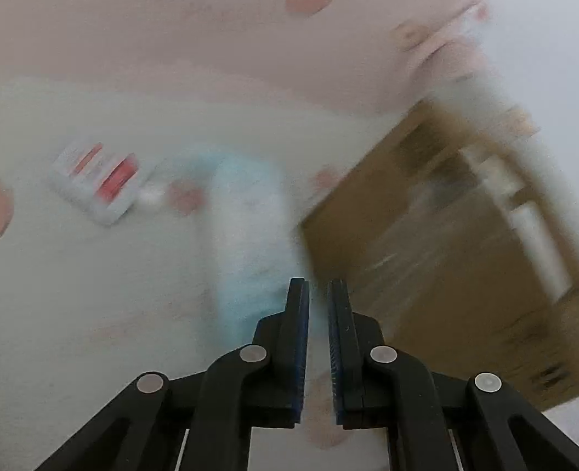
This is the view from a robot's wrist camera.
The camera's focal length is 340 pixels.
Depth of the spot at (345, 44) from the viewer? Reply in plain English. The distance from the camera to the spot at (345, 44) is 18.3in.
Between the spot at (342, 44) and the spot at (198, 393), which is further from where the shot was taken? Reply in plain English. Between the spot at (198, 393) and the spot at (342, 44), the greater distance from the camera belongs to the spot at (342, 44).
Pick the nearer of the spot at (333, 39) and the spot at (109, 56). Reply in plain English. Comparing the spot at (333, 39) with the spot at (109, 56), the nearer to the camera is the spot at (109, 56).
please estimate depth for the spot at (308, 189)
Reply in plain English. Along the camera's viewing axis, the spot at (308, 189) is 15.9in out.
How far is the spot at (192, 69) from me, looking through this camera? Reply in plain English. The distance between the lens and the spot at (192, 69) is 14.9in.
